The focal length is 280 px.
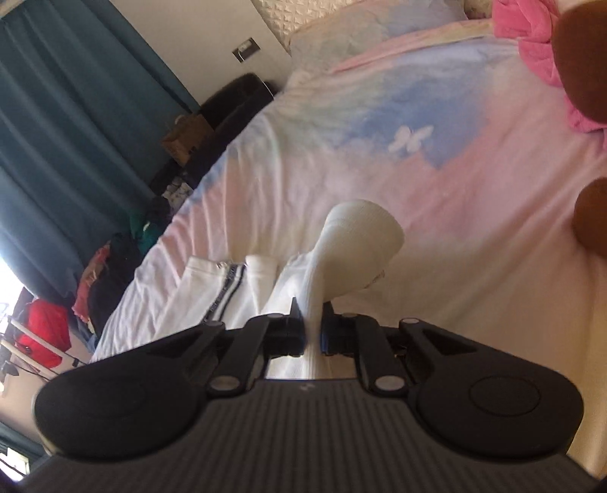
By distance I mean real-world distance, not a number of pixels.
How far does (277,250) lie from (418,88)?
34.9cm

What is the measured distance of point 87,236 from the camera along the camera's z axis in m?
1.081

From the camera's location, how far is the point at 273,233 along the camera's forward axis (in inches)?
15.58

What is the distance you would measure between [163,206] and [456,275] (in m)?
1.394

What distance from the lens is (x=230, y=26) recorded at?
41.81 inches

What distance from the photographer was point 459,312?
0.643 feet

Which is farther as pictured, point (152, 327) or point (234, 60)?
point (234, 60)

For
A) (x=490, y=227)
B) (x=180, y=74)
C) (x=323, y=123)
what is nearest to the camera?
(x=490, y=227)

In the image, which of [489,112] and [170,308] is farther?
[170,308]

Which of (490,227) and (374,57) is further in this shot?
(374,57)

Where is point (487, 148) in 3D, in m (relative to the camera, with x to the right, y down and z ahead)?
(0.200, -0.101, 0.262)

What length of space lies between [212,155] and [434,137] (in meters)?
0.993

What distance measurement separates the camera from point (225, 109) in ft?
4.792

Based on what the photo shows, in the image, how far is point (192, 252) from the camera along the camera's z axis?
0.481 meters

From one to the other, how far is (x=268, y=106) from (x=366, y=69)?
0.319 metres

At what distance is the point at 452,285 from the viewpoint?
213 millimetres

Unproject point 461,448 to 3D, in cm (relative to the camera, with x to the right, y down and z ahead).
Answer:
(2.8, 3.9, 3.6)

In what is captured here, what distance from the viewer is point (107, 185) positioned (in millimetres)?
1150

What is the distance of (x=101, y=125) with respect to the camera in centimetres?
110.9

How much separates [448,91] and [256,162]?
1.277 ft

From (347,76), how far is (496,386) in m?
0.688

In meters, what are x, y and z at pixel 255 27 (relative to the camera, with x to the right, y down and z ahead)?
(-0.254, -0.979, 1.035)

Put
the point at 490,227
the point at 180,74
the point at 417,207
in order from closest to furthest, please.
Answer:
1. the point at 490,227
2. the point at 417,207
3. the point at 180,74
